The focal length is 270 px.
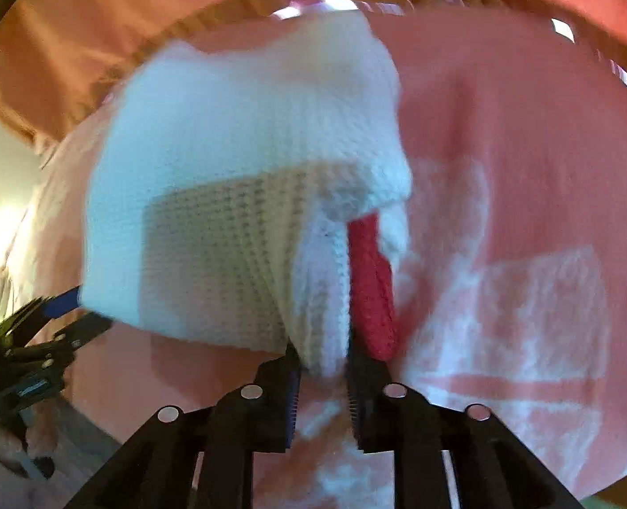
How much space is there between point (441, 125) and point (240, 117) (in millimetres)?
133

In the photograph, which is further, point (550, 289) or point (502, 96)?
point (502, 96)

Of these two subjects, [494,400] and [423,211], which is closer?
[494,400]

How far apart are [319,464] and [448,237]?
133mm

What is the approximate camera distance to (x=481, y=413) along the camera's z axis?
5.6 centimetres

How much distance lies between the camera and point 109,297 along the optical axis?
0.118 m

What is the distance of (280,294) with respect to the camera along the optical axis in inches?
3.51

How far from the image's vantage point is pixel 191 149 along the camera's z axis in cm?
10.6

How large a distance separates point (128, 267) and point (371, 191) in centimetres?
12.1

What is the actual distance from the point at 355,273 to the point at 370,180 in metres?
0.033

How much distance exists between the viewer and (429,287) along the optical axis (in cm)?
12.2

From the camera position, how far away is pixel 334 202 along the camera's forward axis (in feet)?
0.265

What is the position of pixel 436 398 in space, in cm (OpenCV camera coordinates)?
(5.4, 6.3, 9.9)

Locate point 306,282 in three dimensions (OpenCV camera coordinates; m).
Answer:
(-0.002, 0.009, 0.084)

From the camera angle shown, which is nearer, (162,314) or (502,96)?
(162,314)

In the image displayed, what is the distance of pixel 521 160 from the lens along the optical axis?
0.132 meters

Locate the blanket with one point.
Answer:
(543, 152)

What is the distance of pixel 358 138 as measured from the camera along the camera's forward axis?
8.1 centimetres
